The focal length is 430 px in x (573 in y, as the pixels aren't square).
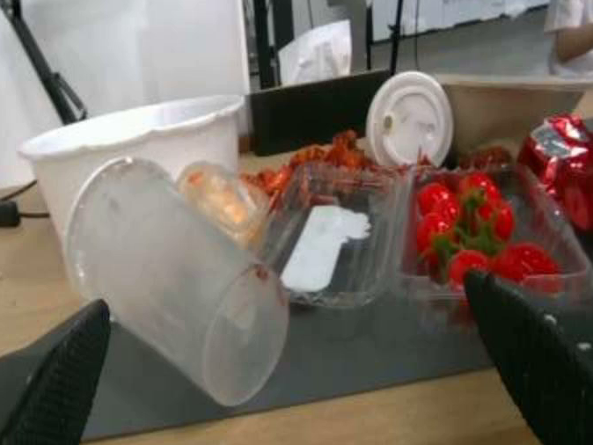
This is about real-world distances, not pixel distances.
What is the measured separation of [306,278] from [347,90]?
458mm

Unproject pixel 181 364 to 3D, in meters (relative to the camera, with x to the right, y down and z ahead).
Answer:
(-0.057, 0.053, 0.206)

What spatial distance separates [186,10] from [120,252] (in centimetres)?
55.4

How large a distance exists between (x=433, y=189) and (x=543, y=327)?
29.3cm

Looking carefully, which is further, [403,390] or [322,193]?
[322,193]

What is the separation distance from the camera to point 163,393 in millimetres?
230

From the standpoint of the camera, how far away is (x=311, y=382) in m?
0.228

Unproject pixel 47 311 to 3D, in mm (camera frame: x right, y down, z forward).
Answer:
(-205, 55, 331)

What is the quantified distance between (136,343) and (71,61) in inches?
23.37

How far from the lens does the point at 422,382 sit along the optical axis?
0.223m

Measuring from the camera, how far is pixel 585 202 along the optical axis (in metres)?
0.327

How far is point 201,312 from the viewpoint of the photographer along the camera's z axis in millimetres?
197

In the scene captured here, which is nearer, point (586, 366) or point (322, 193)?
point (586, 366)

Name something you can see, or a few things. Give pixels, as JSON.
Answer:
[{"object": "clear plastic cup", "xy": [179, 283]}, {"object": "white bowl", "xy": [134, 151]}]

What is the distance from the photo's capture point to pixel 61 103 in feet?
1.998

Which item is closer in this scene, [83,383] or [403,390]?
[83,383]

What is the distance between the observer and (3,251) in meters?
0.461

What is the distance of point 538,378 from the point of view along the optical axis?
3.70 inches
